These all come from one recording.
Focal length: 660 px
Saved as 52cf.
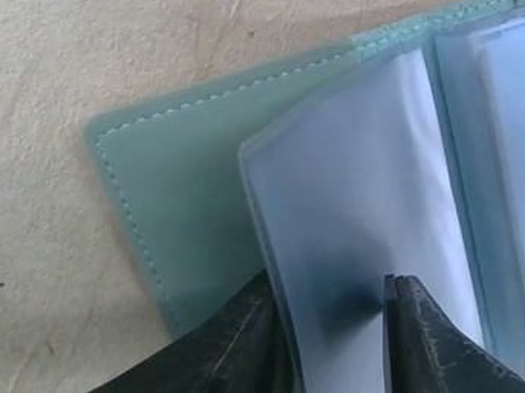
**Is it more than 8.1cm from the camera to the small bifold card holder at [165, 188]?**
Yes.

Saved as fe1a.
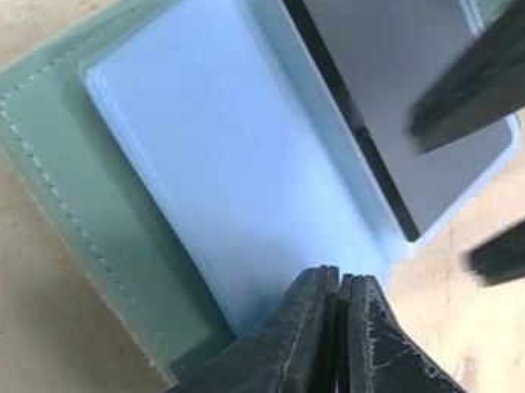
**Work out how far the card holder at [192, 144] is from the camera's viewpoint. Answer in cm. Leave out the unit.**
13.1

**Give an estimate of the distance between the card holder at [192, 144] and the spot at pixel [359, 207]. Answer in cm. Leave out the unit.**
5.9

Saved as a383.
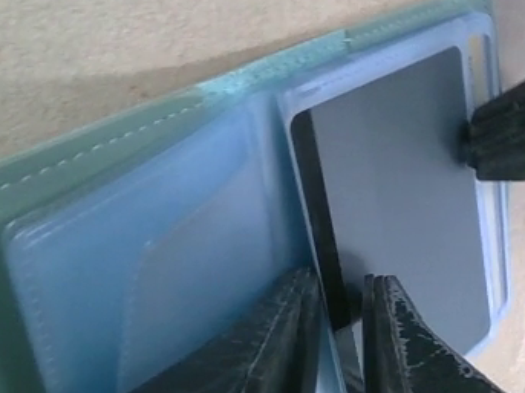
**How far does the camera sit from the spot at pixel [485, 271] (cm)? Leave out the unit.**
20.3

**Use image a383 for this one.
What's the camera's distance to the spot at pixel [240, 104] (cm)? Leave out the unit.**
13.6

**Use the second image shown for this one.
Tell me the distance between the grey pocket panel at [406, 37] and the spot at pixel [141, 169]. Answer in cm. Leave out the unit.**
9.1

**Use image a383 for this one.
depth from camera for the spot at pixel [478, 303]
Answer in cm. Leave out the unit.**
20.4

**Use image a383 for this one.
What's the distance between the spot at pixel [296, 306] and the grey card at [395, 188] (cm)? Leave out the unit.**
5.1

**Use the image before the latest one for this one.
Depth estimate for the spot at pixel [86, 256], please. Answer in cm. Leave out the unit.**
11.9

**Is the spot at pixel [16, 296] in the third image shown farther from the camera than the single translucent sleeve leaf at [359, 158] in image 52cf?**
No.

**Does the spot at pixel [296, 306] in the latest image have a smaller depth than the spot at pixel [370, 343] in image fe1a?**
No.

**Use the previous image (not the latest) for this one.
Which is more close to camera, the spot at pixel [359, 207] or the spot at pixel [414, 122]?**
spot at pixel [414, 122]

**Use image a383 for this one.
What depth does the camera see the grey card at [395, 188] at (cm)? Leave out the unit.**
16.3

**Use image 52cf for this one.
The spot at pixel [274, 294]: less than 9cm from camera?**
No.

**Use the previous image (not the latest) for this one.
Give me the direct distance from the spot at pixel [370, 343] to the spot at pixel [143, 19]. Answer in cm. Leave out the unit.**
7.4

